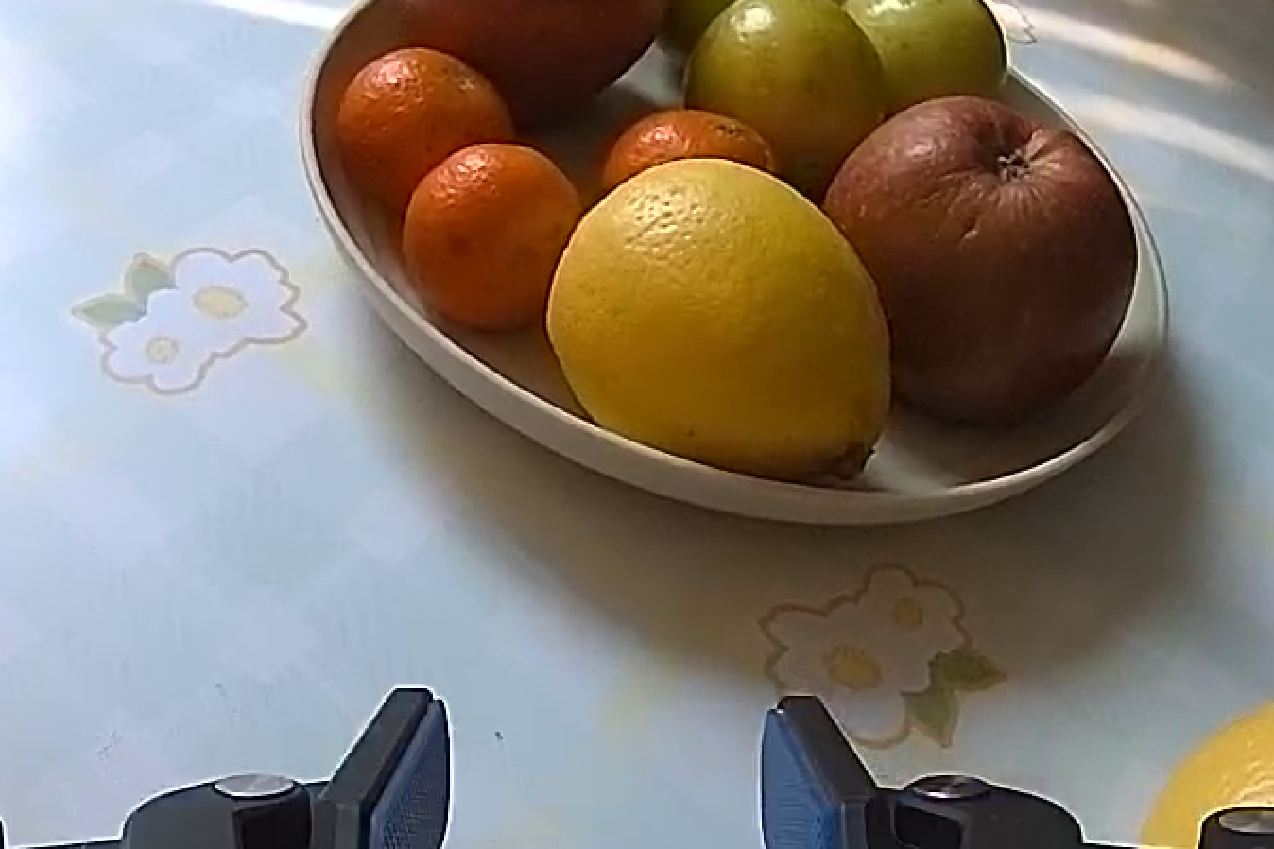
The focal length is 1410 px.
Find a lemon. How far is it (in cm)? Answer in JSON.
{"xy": [713, 318], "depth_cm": 23.5}
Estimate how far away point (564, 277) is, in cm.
24.9
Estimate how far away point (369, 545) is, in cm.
24.6
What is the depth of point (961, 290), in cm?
26.2
